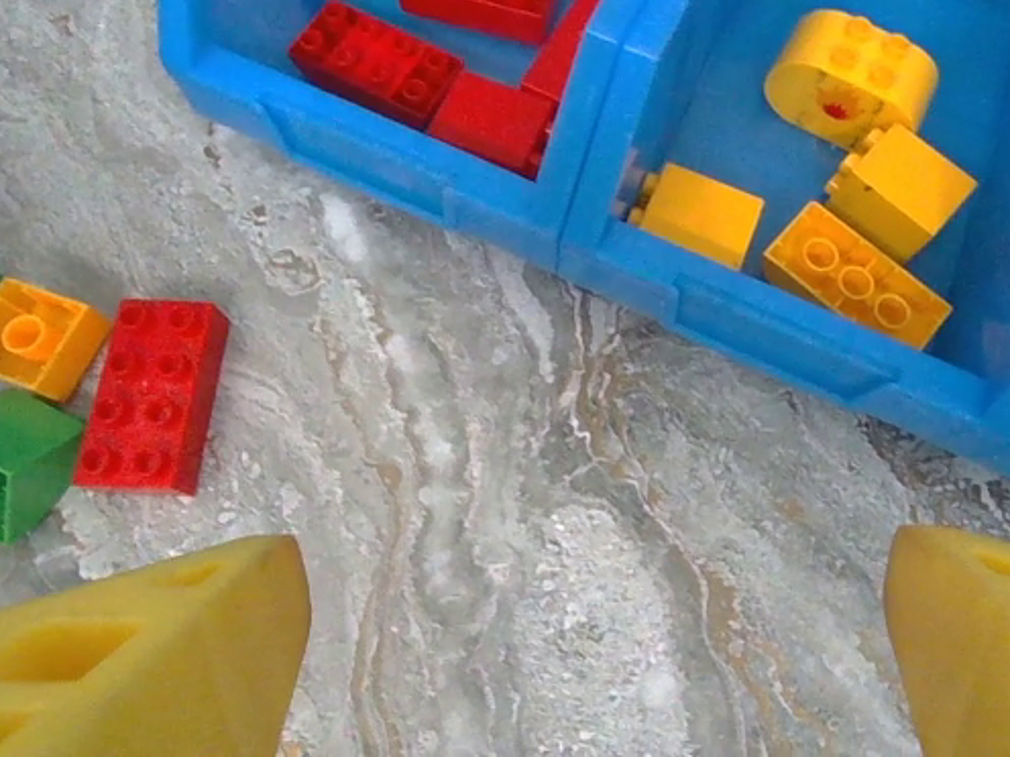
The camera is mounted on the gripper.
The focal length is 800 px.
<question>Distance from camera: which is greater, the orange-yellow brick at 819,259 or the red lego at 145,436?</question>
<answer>Of the pair the orange-yellow brick at 819,259 and the red lego at 145,436, the one farther out is the orange-yellow brick.</answer>
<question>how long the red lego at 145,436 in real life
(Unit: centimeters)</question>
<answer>The maximum extent of the red lego at 145,436 is roughly 6.2 cm.</answer>
